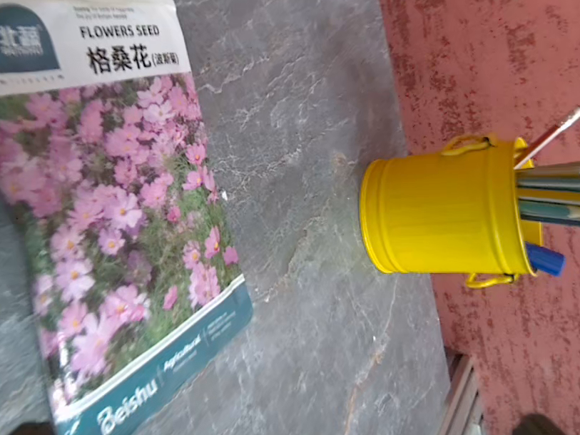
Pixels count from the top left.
What distance is the spot at pixel (280, 390) from the camera at?
A. 0.138 metres
B. 0.291 metres
B.
What distance is the spot at pixel (176, 89) from the camera at?
A. 0.118 metres
B. 0.436 metres
C. 0.227 metres
C.
What distance is the spot at pixel (202, 348) from the camera at?
A. 0.236 metres
B. 0.335 metres
A.
